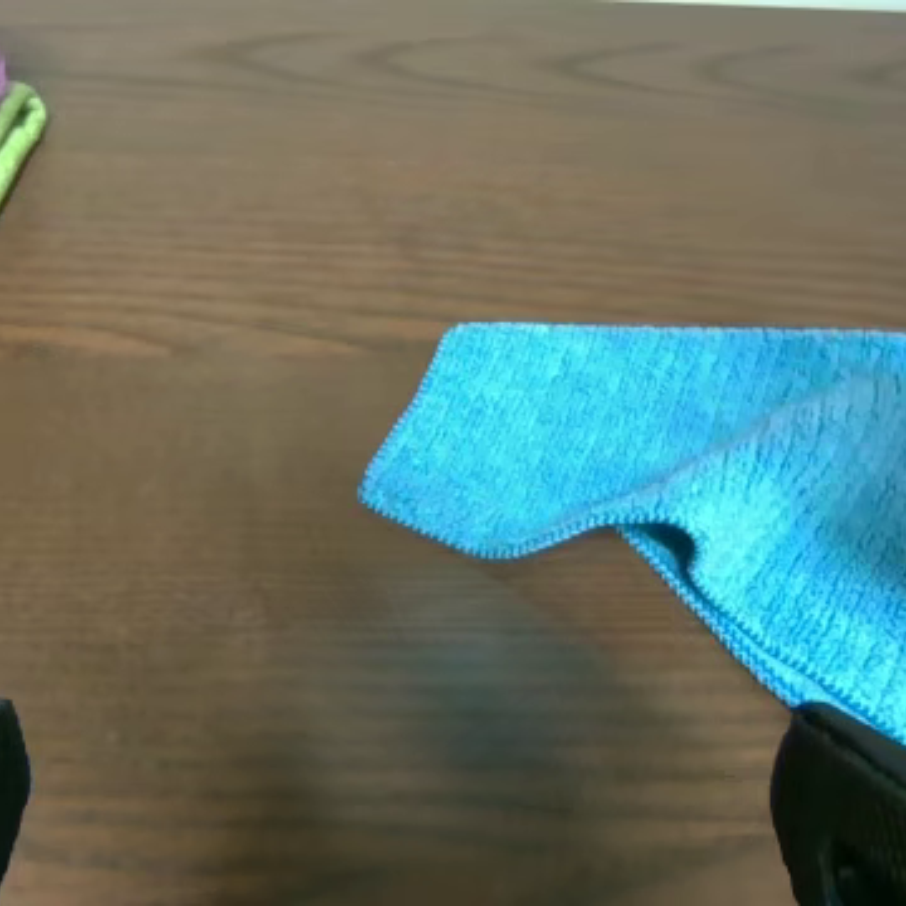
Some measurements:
Query: Quick one: fingertip distance to the blue cloth at pixel 882,489?
Result: around 238 mm
